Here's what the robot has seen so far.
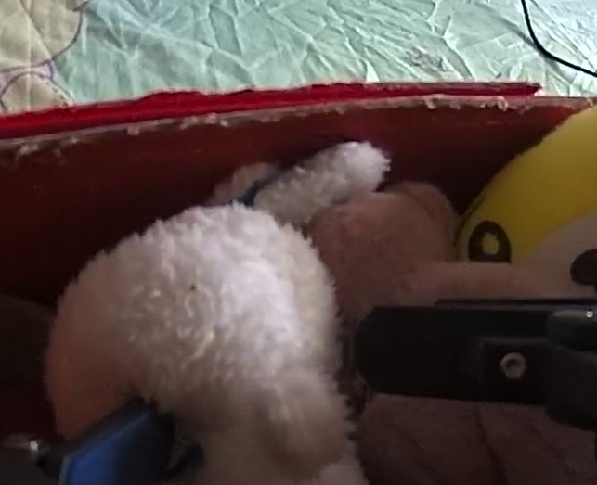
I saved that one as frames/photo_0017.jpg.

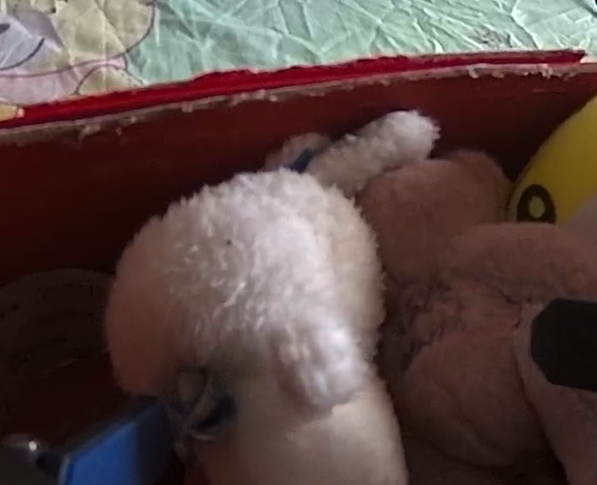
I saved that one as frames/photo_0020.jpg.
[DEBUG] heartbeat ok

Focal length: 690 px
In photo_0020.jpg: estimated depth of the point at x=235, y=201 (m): 0.171
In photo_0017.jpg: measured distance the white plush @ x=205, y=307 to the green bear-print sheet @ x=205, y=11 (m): 0.356
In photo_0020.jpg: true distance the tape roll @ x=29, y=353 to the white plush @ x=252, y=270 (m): 0.143
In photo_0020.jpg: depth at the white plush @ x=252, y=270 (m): 0.157
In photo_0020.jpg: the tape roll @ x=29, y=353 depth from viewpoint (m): 0.255
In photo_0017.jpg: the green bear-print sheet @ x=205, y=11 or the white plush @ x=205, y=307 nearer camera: white plush
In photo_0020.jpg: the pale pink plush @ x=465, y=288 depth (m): 0.188
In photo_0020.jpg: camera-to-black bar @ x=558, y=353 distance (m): 0.132
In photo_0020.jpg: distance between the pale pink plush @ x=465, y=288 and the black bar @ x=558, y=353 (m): 0.057
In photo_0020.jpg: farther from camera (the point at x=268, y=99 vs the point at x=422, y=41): point at x=422, y=41
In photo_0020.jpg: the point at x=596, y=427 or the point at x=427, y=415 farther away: point at x=427, y=415
